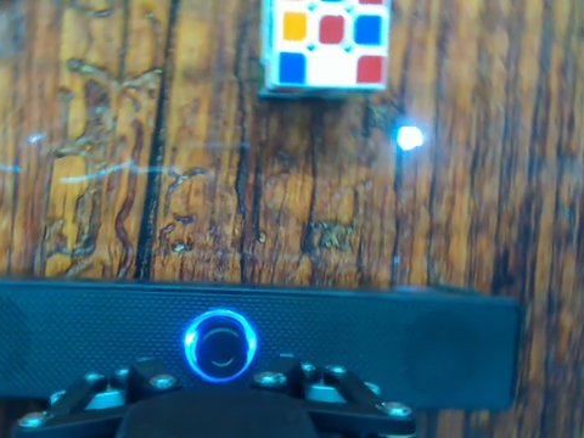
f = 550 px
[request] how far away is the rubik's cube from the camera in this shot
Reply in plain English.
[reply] It's 268 millimetres away.
